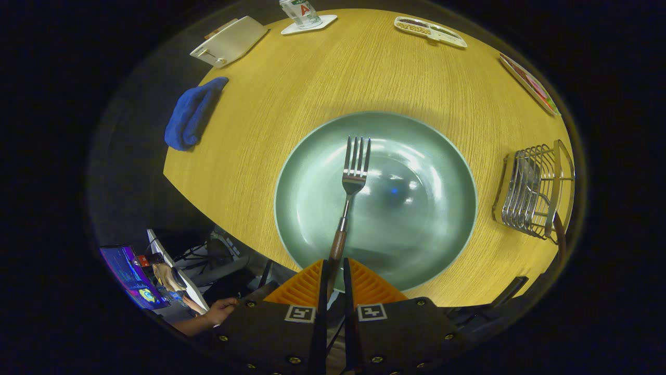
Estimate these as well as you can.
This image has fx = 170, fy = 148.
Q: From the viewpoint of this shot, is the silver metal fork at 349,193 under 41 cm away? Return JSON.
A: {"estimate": true}
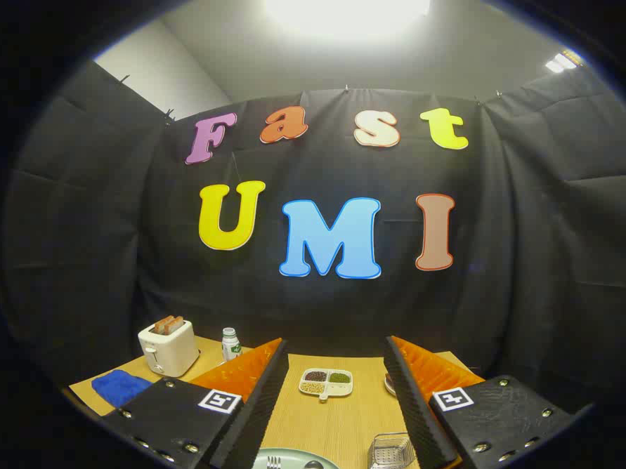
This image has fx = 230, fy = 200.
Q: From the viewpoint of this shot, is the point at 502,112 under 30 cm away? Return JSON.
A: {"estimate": false}
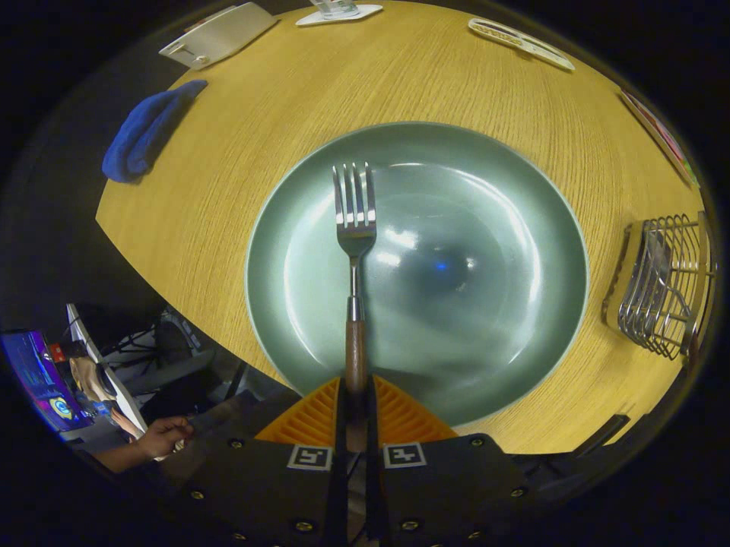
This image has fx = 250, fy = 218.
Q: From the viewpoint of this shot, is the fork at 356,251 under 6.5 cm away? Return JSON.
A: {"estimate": false}
